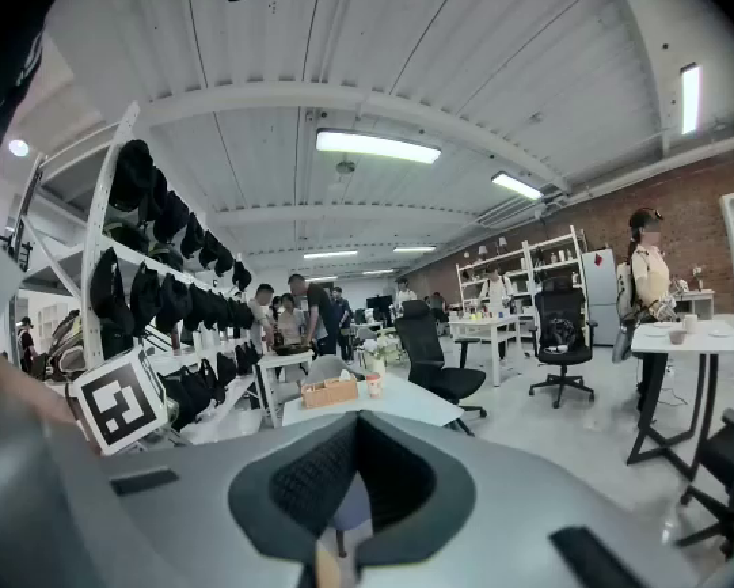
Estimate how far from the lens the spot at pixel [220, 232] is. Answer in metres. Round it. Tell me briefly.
2.9 m from the camera.
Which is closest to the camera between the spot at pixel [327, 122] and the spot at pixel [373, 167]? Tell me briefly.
The spot at pixel [327, 122] is nearer.
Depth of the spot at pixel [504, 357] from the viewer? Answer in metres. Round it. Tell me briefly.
2.7 m from the camera.
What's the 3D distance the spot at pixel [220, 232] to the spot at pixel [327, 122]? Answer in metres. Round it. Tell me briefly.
They're about 2.4 m apart.
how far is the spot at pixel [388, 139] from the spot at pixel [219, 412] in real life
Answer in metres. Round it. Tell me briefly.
About 2.4 m.
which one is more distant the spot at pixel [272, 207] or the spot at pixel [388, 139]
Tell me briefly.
Probably the spot at pixel [272, 207].
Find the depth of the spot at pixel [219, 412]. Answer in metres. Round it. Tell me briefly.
Close to 1.0 m.
